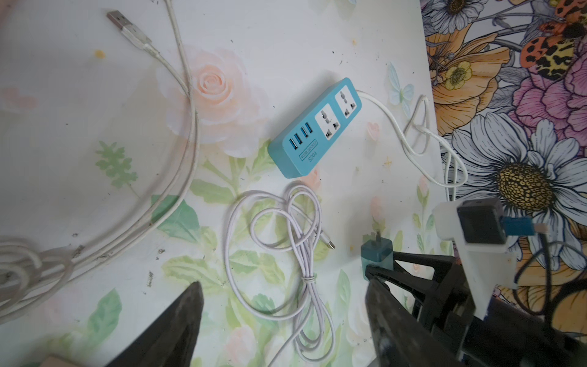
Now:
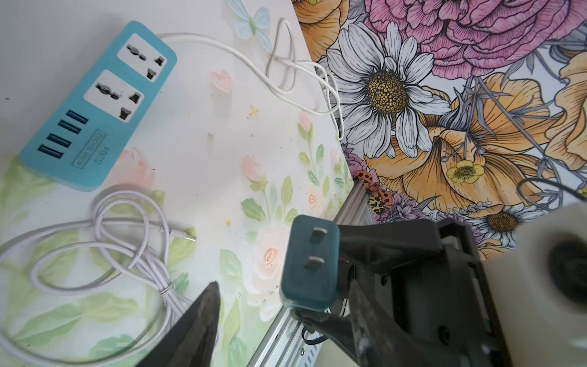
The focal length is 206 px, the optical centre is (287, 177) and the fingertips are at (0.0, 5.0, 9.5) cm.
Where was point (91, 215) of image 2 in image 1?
[284, 195]
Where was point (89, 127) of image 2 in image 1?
[311, 136]
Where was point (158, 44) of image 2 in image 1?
[355, 95]
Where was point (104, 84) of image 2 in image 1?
[325, 112]
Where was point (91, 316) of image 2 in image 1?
[261, 270]
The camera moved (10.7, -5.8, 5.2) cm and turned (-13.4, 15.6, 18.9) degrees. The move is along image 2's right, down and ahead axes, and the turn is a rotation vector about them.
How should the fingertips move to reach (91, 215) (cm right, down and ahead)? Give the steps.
Same point in image 1: (284, 195)
Lens distortion: small
Without the rotation = (284, 195) rotated by (13.4, -15.6, -18.9) degrees = (225, 156)
Parallax in x = 225 − 91 = 134 px
Pixels from centre = 225 − 287 = -62 px
Depth = (focal length × move right − pixels from centre × move ahead) ÷ parallax = (206 × 10.7 − (-62) × 5.2) ÷ 134 = (2204.2 − (-322.4)) ÷ 134 = 2526.6 ÷ 134 = 18.9 cm
Right of the camera ≈ -18.0 cm
Down from the camera ≈ 3.2 cm
Offset = (right, down, depth) − fingertips = (-18.0, 3.2, 18.9) − (0.0, 5.0, 9.5) = (-18.0, -1.8, 9.4) cm
Would closing now pinch that exact spot? no
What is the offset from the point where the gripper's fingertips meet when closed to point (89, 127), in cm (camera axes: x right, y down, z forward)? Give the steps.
Same point in image 1: (311, 136)
Lens distortion: small
Without the rotation = (311, 136) rotated by (13.4, -15.6, -18.9) degrees = (230, 85)
Parallax in x = 230 − 89 = 141 px
Pixels from centre = 230 − 287 = -57 px
Depth = (focal length × move right − pixels from centre × move ahead) ÷ parallax = (206 × 10.7 − (-57) × 5.2) ÷ 141 = (2204.2 − (-296.4)) ÷ 141 = 2500.6 ÷ 141 = 17.7 cm
Right of the camera ≈ -17.0 cm
Down from the camera ≈ -4.0 cm
Offset = (right, down, depth) − fingertips = (-17.0, -4.0, 17.7) − (0.0, 5.0, 9.5) = (-17.0, -9.0, 8.2) cm
Would closing now pinch that exact spot? no
